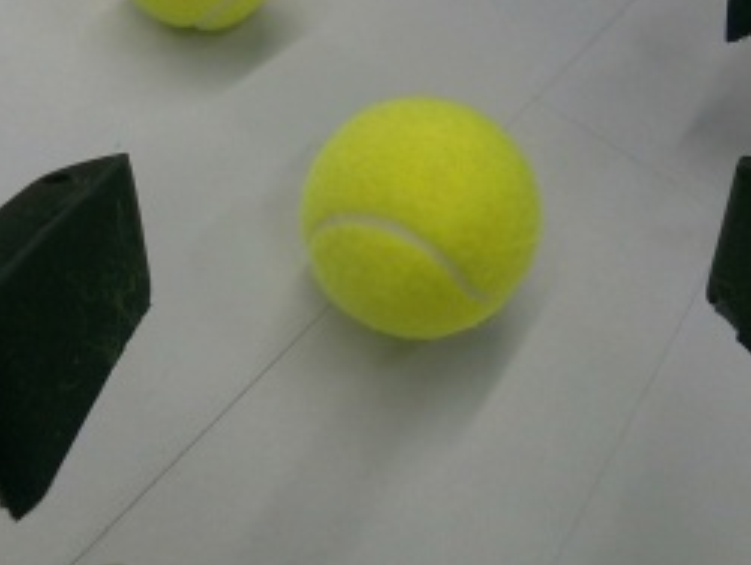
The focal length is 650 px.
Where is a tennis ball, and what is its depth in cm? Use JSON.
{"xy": [422, 217], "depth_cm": 15.2}
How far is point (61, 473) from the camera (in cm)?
15.6
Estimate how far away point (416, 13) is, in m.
0.30
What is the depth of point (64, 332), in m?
0.08
